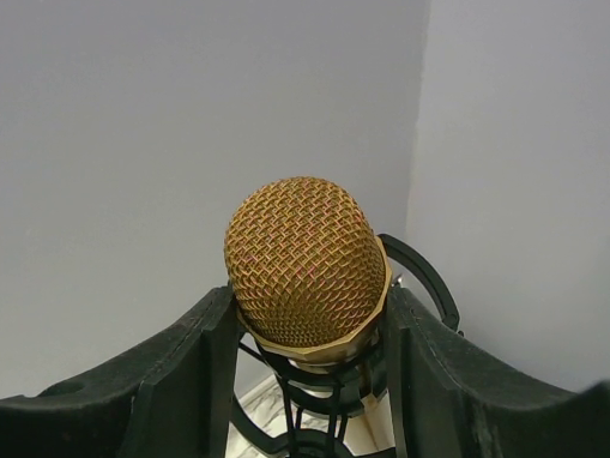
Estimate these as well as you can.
The distance between the lens and the spot at (273, 10) is 23.5 cm.
Between the spot at (151, 115) and the spot at (120, 373), the lens is nearest to the spot at (120, 373).
The spot at (295, 323) has a depth from the camera of 12.7 cm.
The picture puts the spot at (86, 210) at a depth of 24.0 cm.
The picture puts the spot at (41, 312) at a depth of 26.2 cm.
The camera is separated from the spot at (185, 88) by 23.2 cm.
